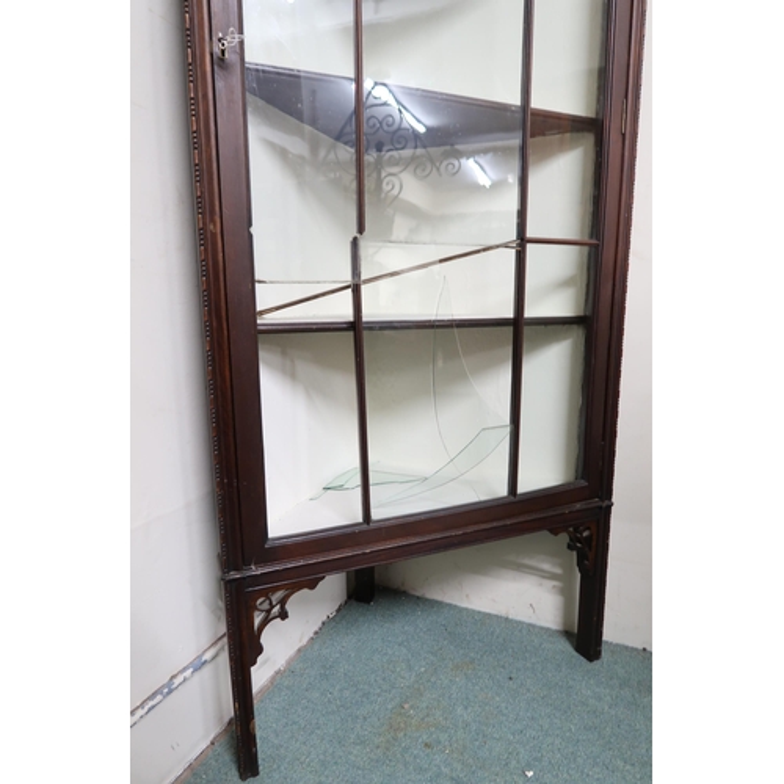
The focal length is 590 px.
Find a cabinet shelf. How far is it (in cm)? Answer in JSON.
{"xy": [417, 104], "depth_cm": 79.6}
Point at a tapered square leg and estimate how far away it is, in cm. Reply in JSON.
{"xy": [240, 679], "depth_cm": 75.8}
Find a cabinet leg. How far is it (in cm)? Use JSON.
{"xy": [590, 582], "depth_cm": 97.6}
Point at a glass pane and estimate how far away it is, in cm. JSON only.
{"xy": [308, 430], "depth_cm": 91.6}
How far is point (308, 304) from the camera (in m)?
0.78
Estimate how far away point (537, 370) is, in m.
0.92
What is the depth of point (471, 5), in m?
0.82
